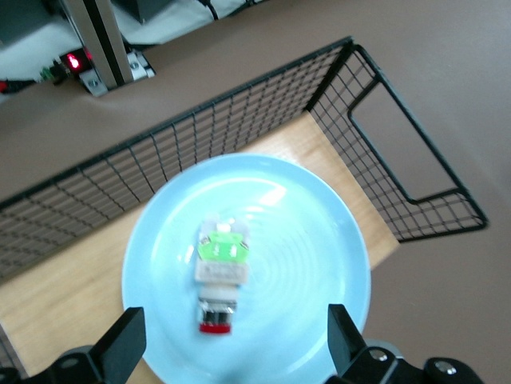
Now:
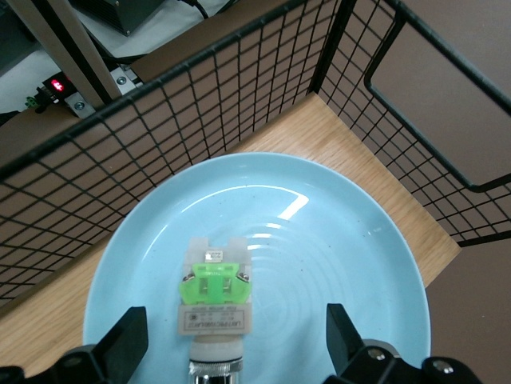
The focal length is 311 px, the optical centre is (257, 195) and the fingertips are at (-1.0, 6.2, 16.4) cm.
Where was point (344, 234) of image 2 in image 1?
[317, 224]
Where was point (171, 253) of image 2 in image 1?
[188, 223]
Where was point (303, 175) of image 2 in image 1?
[293, 176]
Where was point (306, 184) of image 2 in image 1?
[294, 183]
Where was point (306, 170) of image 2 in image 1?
[296, 172]
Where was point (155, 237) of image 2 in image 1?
[176, 211]
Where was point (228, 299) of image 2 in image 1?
[232, 259]
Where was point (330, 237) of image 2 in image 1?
[307, 224]
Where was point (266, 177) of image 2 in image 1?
[265, 174]
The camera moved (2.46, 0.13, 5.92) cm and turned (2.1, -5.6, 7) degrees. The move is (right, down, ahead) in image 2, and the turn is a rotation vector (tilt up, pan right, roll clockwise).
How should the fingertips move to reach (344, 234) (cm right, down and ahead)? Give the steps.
Same point in image 1: (317, 224)
Lens distortion: small
Without the rotation = (317, 224) rotated by (-2.1, 5.6, -7) degrees = (353, 227)
Parallax in x = 353 - 344 = 9 px, too small to triangulate
Estimated depth ≈ 19.7 cm
Right of the camera = (x - centre x) × depth / focal length = (344 - 257) × 19.7 / 311 = 5.5 cm
Down from the camera = (y - centre y) × depth / focal length = (234 - 195) × 19.7 / 311 = 2.5 cm
Offset = (right, down, depth) - fingertips = (5.5, 2.5, 19.7) - (-1.0, 6.2, 16.4) = (6.5, -3.7, 3.3) cm
Would the fingertips close on that exact spot? no
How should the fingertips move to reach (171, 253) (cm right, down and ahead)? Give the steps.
Same point in image 1: (188, 223)
Lens distortion: small
Without the rotation = (188, 223) rotated by (-2.1, 5.6, -7) degrees = (224, 240)
Parallax in x = 224 - 171 = 53 px
Pixels from centre = 224 - 257 = -33 px
Depth = (focal length × move right - pixels from centre × move ahead) / parallax = (311 × 2.46 - (-33) × 5.92) / 53 = (765.06 - (-195.36)) / 53 = 960.42 / 53 = 18.1 cm
Right of the camera = (x - centre x) × depth / focal length = (171 - 257) × 18.1 / 311 = -5.0 cm
Down from the camera = (y - centre y) × depth / focal length = (253 - 195) × 18.1 / 311 = 3.4 cm
Offset = (right, down, depth) - fingertips = (-5.0, 3.4, 18.1) - (-1.0, 6.2, 16.4) = (-4.0, -2.8, 1.7) cm
Would the fingertips close on that exact spot? no
